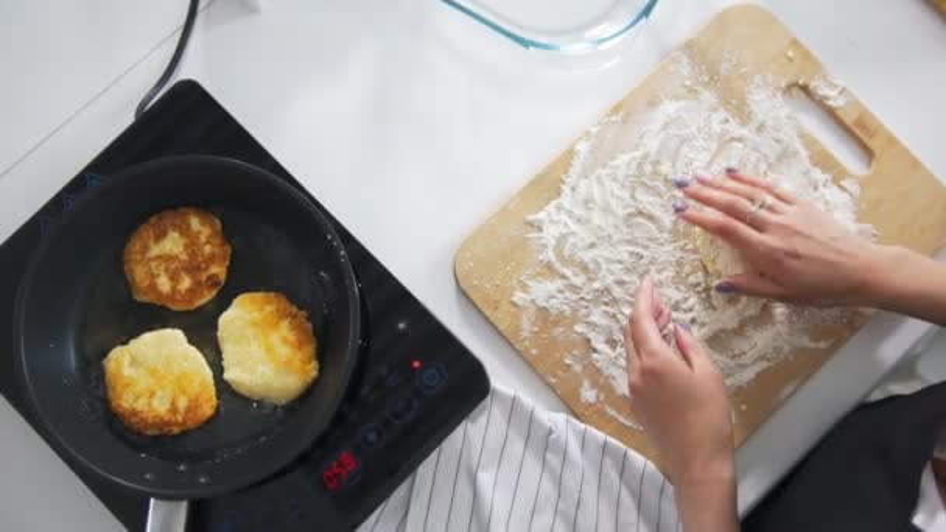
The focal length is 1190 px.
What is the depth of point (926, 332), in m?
1.012
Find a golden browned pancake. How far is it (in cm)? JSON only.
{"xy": [159, 383], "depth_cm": 90.9}
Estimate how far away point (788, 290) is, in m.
0.988
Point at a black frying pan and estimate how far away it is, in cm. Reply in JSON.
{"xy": [111, 316], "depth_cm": 93.7}
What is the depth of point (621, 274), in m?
0.997
